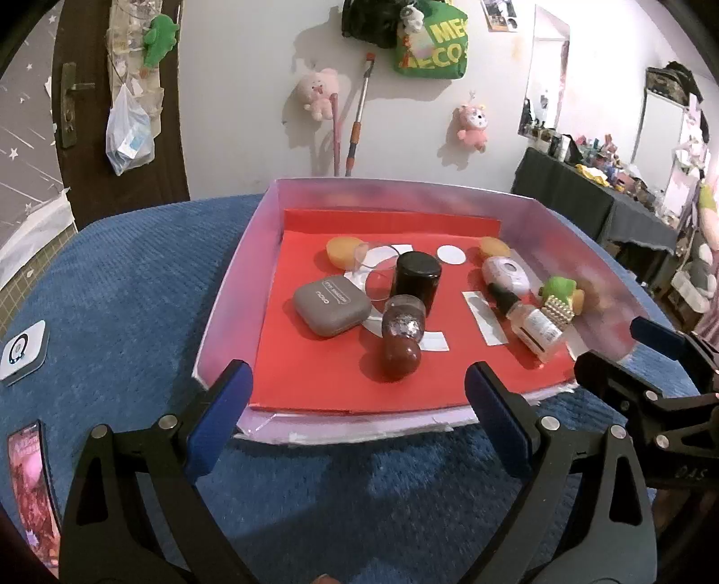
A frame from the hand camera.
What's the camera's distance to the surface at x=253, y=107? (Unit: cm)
About 100.3 cm.
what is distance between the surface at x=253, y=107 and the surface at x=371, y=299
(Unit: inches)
About 48.5 in.
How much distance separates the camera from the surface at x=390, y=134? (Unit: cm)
Roughly 116.4 cm from the viewpoint.
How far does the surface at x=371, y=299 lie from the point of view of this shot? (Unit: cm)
Its depth is about 22.8 cm.
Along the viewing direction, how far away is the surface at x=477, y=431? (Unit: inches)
Estimated at 5.7 in.
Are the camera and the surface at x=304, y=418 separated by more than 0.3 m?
no
